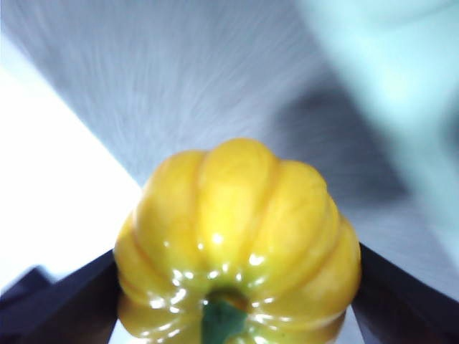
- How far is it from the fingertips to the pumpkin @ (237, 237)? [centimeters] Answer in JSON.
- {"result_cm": 5}
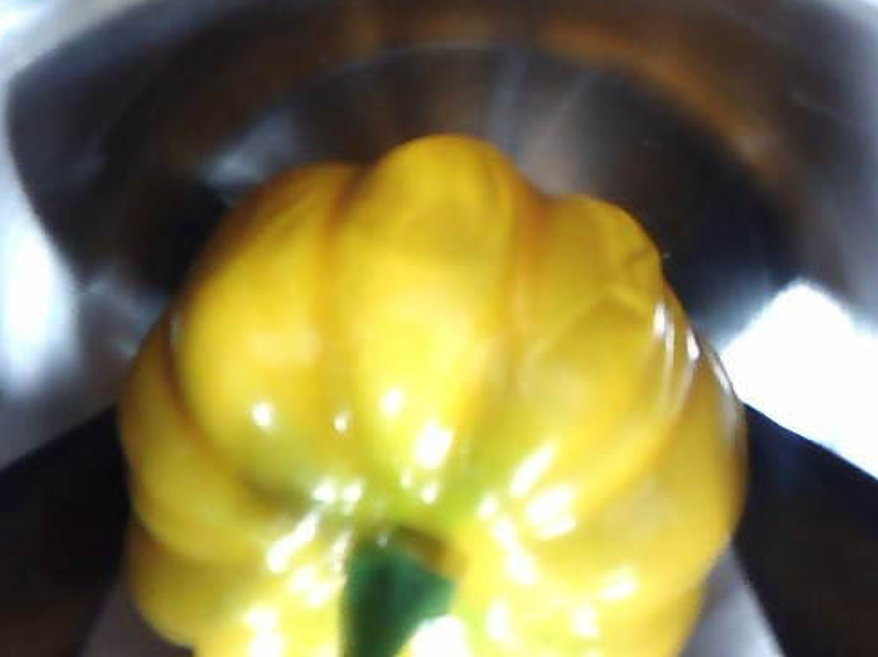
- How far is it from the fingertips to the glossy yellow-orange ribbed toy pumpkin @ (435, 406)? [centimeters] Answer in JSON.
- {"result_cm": 5}
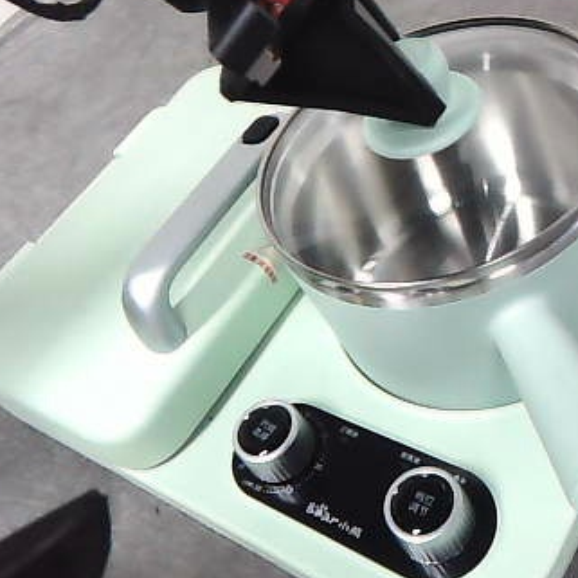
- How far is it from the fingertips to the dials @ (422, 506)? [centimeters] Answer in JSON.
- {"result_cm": 20}
